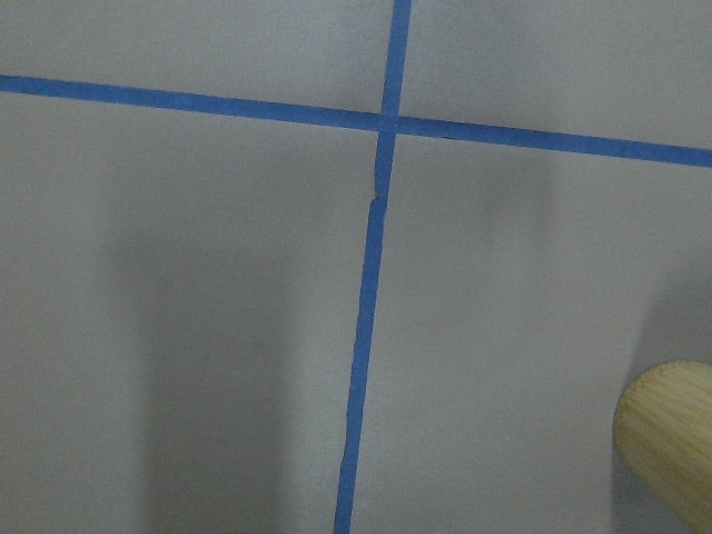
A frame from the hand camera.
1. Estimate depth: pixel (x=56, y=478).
31.8 centimeters.
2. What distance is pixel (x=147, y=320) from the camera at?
30.9 centimeters.
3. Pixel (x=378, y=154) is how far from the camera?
30.1 centimeters.
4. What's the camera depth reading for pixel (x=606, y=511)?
31.8 centimeters.
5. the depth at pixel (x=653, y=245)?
30.4 centimeters.
